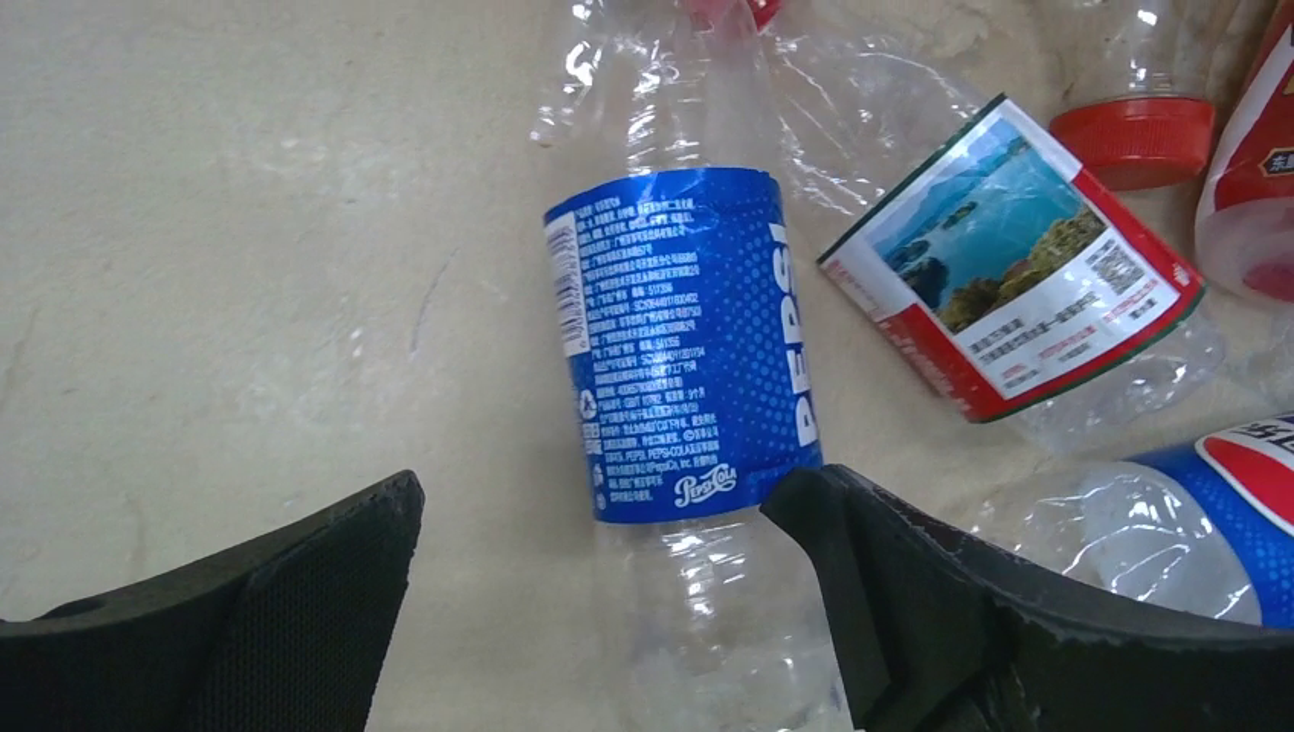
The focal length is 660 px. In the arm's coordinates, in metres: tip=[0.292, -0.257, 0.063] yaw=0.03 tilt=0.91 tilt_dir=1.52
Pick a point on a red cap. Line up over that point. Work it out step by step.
Red cap: at (1139, 141)
Where the gripper would land: (611, 463)
Gap right in the image ≈ 0.144 m
Gap up in the image ≈ 0.092 m
Image right, in the arm's axes = (cos(yaw), sin(yaw)) = (cos(0.03), sin(0.03)) = (1.000, 0.030)
Image up, in the arm's axes = (-sin(yaw), cos(yaw)) = (-0.030, 1.000)
Move = gap right × image right + gap up × image up = 0.144 × (1.000, 0.030) + 0.092 × (-0.030, 1.000) = (0.141, 0.096) m
Goal = tip + move = (0.292, -0.257) + (0.141, 0.096) = (0.433, -0.161) m
Distance to move = √(0.141² + 0.096²) = 0.171 m
Lined up before moving (within 0.02 m)? 0.171 ≥ 0.02, so no
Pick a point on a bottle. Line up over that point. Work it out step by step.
Bottle: at (959, 270)
Where the gripper would land: (611, 463)
Gap right in the image ≈ 0.083 m
Gap up in the image ≈ 0.051 m
Image right, in the arm's axes = (cos(yaw), sin(yaw)) = (cos(0.03), sin(0.03)) = (1.000, 0.030)
Image up, in the arm's axes = (-sin(yaw), cos(yaw)) = (-0.030, 1.000)
Move = gap right × image right + gap up × image up = 0.083 × (1.000, 0.030) + 0.051 × (-0.030, 1.000) = (0.081, 0.053) m
Goal = tip + move = (0.292, -0.257) + (0.081, 0.053) = (0.373, -0.204) m
Distance to move = √(0.081² + 0.053²) = 0.097 m
Lined up before moving (within 0.02 m)? 0.097 ≥ 0.02, so no
